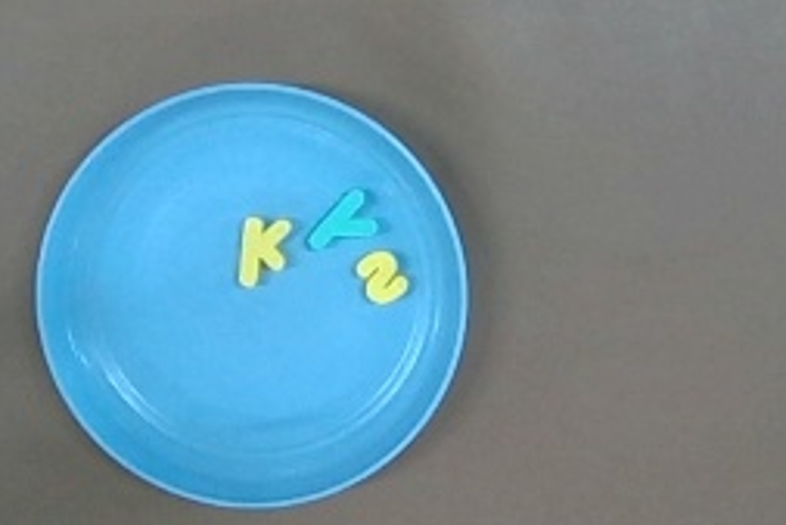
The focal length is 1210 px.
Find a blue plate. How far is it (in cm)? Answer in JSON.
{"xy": [274, 392], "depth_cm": 57.5}
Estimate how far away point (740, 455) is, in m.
0.590
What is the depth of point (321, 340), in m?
0.573
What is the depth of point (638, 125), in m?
0.577
